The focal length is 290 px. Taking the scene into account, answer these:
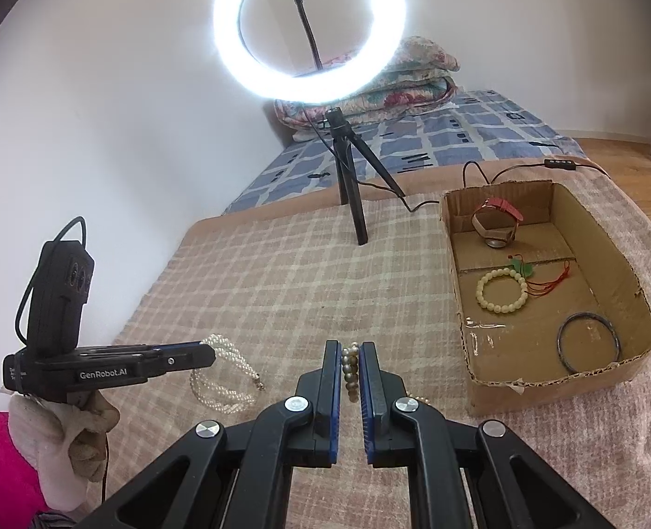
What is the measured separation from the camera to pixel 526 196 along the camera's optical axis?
0.959ft

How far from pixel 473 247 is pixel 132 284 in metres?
0.65

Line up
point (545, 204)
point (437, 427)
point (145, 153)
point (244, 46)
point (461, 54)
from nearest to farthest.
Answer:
point (437, 427) → point (545, 204) → point (244, 46) → point (145, 153) → point (461, 54)

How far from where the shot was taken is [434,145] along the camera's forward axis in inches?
26.24

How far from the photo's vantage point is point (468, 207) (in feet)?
1.07

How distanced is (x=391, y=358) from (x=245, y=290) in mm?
254

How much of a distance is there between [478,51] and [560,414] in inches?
63.35

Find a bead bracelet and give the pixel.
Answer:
(501, 291)

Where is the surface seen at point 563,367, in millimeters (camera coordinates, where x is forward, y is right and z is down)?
(163, 195, 84)

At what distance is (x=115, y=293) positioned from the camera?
1.601 feet

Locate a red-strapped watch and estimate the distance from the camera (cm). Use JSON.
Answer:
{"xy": [495, 225], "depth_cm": 32.6}

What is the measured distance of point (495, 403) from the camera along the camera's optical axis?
0.16 m

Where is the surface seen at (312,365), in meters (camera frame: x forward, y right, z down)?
(0.279, -0.015, 0.102)

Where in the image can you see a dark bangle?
(588, 342)

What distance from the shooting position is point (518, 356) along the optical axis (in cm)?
19.4

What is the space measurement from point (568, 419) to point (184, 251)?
0.74 meters

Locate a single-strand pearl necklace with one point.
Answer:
(351, 370)

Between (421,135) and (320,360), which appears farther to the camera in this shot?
(421,135)

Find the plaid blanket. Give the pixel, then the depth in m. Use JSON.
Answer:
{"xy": [295, 285], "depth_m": 0.391}

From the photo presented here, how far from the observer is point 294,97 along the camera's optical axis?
34.8 centimetres

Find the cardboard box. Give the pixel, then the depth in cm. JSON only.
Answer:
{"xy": [546, 384], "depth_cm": 12.1}

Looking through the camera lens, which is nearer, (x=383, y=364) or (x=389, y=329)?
(x=383, y=364)

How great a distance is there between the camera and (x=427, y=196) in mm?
445
